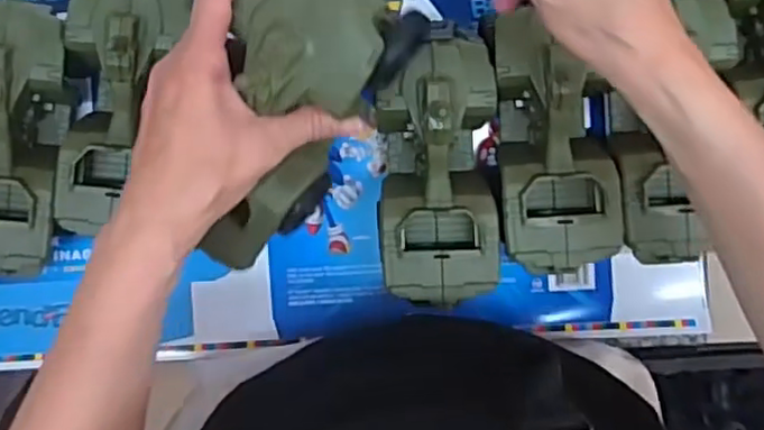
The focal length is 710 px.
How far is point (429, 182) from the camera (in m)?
0.462
